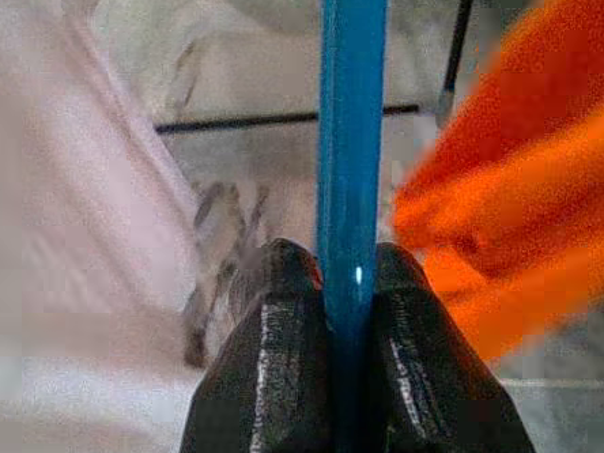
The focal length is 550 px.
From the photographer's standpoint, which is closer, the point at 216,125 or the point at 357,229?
the point at 357,229

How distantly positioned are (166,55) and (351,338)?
3.118 ft

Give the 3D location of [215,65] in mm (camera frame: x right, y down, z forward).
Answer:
(-146, -268, 929)

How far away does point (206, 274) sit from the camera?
801 mm

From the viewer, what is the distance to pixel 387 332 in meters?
0.07

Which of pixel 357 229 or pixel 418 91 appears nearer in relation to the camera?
pixel 357 229

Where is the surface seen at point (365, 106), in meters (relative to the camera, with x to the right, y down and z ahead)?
(0.008, -0.015, 0.070)

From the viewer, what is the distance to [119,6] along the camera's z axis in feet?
3.20

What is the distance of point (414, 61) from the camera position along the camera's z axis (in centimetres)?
94.5

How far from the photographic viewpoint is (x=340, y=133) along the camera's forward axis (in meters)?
0.07

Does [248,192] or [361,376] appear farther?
[248,192]

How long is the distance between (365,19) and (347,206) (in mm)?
23

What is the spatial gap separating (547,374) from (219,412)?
79.2 centimetres

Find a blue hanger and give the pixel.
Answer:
[354,99]

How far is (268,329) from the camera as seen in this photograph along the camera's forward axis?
0.07 m

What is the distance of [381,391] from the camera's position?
64 mm

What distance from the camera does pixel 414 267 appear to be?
82mm
